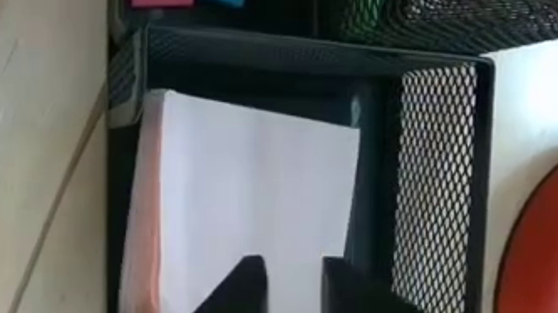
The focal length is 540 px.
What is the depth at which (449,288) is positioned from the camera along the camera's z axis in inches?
7.08

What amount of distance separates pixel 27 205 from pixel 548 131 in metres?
0.219

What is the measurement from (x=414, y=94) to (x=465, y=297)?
0.229ft

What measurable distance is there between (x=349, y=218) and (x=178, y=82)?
0.249 ft

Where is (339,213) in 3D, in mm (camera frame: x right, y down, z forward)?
(21, 20, 190)

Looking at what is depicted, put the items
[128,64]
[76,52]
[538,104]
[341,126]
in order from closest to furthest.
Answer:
1. [128,64]
2. [76,52]
3. [341,126]
4. [538,104]

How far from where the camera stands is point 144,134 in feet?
0.483

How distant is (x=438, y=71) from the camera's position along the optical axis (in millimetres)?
182

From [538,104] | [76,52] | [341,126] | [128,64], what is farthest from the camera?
[538,104]

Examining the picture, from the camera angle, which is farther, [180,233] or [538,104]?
[538,104]

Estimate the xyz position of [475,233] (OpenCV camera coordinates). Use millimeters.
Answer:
(61, 24, 173)

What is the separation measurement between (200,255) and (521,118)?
0.165 meters

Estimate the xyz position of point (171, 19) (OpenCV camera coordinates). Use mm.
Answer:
(-33, -42, 168)

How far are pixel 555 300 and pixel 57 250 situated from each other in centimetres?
19.6

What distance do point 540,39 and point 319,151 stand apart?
0.074 m

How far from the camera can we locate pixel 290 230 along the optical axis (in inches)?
6.92

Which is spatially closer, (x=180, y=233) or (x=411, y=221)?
(x=180, y=233)

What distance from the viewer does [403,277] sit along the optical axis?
199mm

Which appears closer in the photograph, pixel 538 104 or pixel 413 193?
pixel 413 193

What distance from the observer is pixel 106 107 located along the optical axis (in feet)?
0.559

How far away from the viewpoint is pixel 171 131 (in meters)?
0.147

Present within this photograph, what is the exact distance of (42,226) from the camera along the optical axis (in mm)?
165

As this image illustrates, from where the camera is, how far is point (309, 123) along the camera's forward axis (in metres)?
0.183
